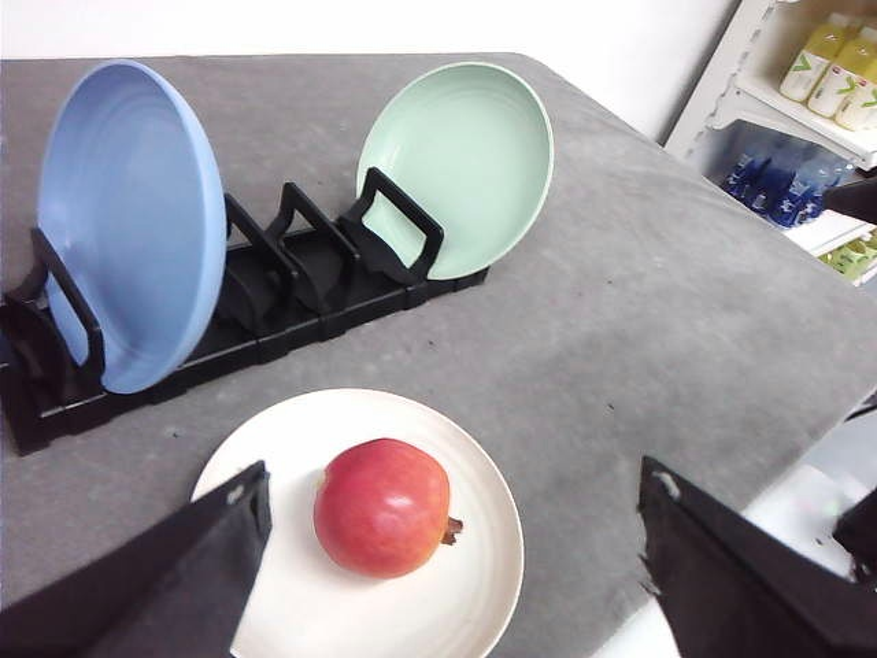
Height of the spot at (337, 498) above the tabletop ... 71 millimetres.
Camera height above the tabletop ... 378 millimetres.
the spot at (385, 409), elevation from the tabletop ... 19 millimetres.
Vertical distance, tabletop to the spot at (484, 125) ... 127 millimetres.
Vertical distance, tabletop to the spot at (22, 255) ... 0 millimetres.
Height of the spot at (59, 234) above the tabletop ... 54 millimetres.
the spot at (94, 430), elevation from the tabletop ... 0 millimetres.
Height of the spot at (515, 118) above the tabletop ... 148 millimetres.
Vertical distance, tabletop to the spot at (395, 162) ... 64 millimetres.
